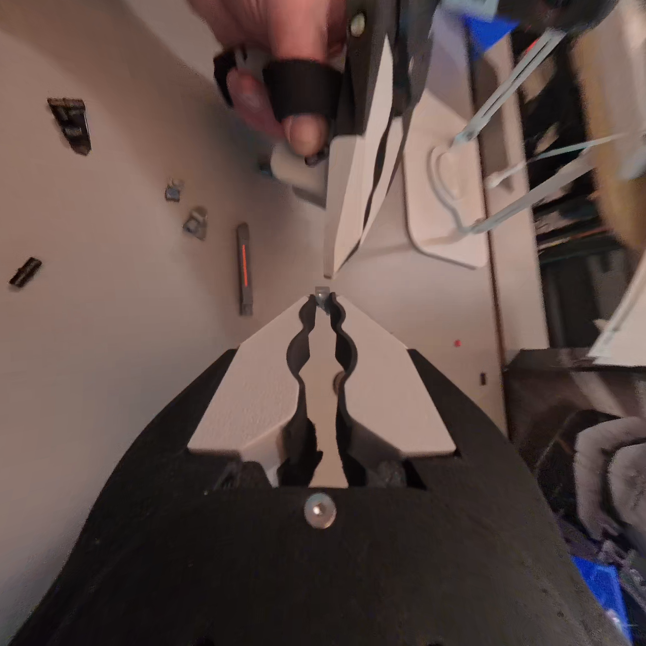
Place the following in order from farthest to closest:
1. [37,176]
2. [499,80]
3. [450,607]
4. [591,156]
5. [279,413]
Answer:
1. [499,80]
2. [591,156]
3. [37,176]
4. [279,413]
5. [450,607]

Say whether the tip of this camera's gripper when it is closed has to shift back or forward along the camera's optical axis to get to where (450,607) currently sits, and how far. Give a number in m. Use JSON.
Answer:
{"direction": "back", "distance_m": 0.113}

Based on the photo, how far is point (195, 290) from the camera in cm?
18.1

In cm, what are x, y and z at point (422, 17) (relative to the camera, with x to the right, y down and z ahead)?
(5.0, -15.2, 13.4)

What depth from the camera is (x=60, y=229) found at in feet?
0.485

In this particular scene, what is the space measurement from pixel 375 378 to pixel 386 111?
0.426ft

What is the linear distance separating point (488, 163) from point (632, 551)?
0.520 meters

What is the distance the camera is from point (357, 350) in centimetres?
9.5

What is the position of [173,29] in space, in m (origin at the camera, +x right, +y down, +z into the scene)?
(-0.107, -0.210, 0.193)

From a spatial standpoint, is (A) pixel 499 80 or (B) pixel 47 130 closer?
(B) pixel 47 130

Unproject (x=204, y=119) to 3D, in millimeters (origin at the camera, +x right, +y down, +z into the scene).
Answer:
(-87, -149, 198)

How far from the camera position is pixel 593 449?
0.303 meters

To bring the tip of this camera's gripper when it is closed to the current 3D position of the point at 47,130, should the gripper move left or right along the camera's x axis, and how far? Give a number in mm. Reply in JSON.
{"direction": "left", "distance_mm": 152}

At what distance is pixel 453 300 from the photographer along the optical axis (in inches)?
13.46

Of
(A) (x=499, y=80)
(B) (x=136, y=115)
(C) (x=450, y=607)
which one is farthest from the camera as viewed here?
(A) (x=499, y=80)

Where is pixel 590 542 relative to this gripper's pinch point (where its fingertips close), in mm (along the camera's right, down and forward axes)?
(294, 257, 146)

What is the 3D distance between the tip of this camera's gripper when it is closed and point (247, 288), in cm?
6.9

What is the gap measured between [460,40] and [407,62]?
0.487 m

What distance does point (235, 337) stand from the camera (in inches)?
7.53

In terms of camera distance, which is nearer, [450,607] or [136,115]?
[450,607]

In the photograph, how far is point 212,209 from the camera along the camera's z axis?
19.4 centimetres

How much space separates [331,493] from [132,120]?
9.32 inches

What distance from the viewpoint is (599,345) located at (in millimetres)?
213

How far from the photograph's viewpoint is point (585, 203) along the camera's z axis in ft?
5.233

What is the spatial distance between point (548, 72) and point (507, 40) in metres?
2.415

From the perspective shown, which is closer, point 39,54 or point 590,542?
point 39,54

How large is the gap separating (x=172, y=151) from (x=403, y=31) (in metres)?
0.152
